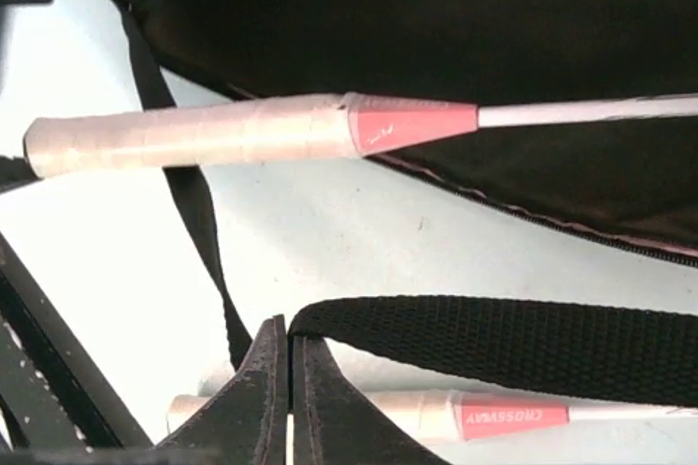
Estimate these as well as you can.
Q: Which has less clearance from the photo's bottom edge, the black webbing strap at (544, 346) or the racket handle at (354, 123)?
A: the black webbing strap
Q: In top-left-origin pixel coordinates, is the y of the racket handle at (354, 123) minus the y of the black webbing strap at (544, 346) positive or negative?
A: negative
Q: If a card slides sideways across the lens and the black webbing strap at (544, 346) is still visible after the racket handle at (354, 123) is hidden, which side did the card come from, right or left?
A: left
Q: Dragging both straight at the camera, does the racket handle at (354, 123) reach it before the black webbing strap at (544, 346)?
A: no
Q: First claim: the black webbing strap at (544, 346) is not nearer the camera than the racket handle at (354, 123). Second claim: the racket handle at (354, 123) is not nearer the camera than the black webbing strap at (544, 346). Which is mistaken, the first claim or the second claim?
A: the first claim
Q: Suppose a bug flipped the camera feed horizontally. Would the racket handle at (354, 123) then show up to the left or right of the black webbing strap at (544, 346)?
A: right
